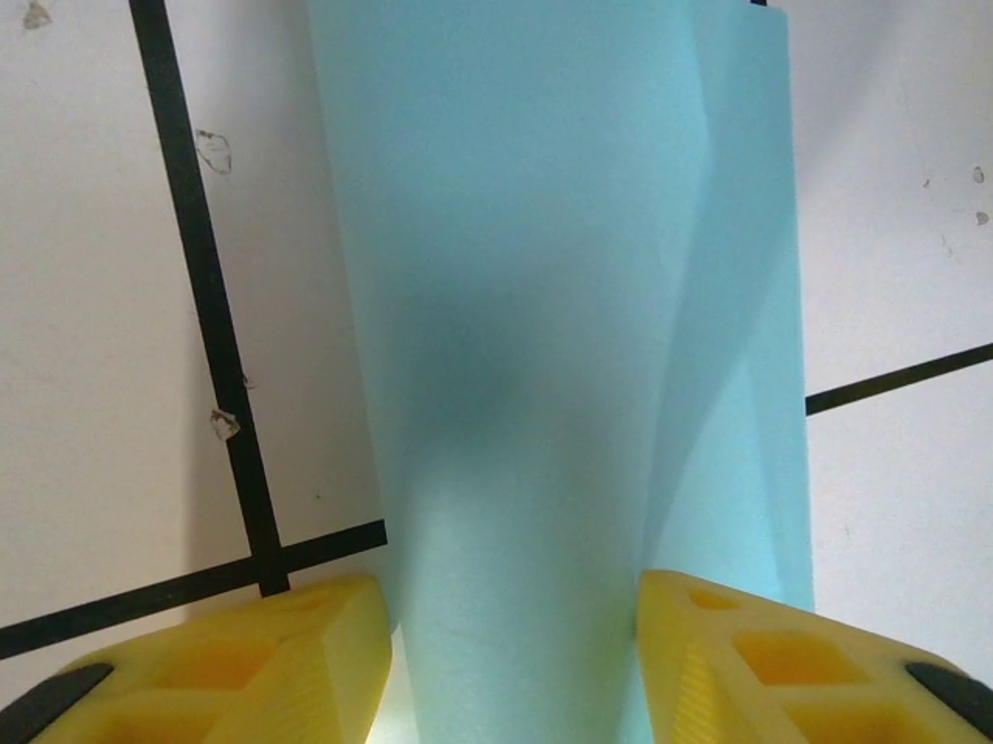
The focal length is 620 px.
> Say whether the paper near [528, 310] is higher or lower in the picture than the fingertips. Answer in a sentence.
The paper near [528, 310] is higher in the picture.
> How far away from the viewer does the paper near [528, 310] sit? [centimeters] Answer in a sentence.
The camera is 9.4 cm from the paper.
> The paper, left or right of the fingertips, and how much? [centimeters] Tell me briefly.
Around 0.4 cm right.
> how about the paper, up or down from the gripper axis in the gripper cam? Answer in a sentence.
The answer is up.
